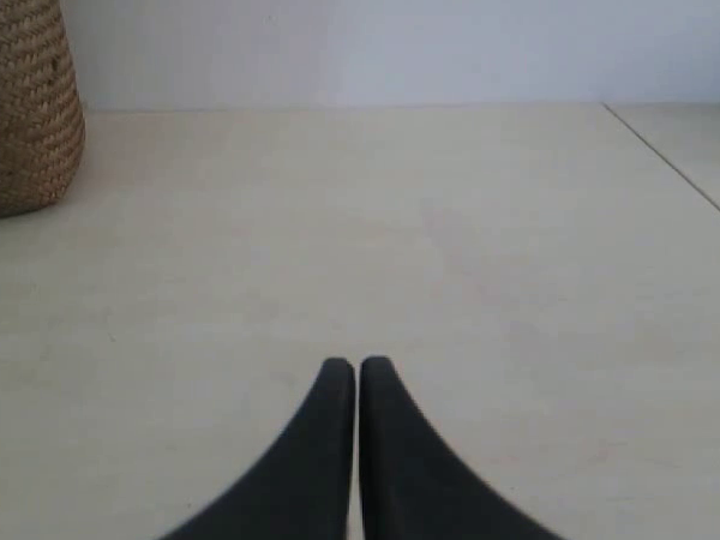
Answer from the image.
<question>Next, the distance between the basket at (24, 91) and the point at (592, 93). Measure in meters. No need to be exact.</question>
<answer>0.56 metres</answer>
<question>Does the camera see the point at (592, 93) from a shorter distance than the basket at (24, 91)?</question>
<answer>nope</answer>
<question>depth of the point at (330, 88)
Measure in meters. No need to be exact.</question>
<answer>0.63 metres</answer>
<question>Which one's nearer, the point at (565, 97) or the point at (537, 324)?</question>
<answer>the point at (537, 324)</answer>
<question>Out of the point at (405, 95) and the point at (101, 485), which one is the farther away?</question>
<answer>the point at (405, 95)</answer>
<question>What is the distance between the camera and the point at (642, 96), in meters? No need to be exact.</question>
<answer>0.67 metres</answer>
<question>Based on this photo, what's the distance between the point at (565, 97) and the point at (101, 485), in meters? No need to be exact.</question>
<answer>0.59 metres</answer>
